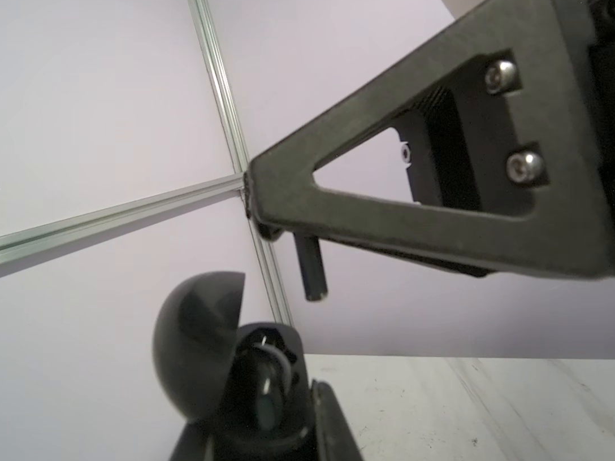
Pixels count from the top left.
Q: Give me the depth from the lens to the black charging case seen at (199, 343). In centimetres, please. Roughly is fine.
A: 8 centimetres
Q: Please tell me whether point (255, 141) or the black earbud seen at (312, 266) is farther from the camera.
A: Point (255, 141)
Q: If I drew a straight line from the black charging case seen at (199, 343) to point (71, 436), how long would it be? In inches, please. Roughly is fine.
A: 22 inches
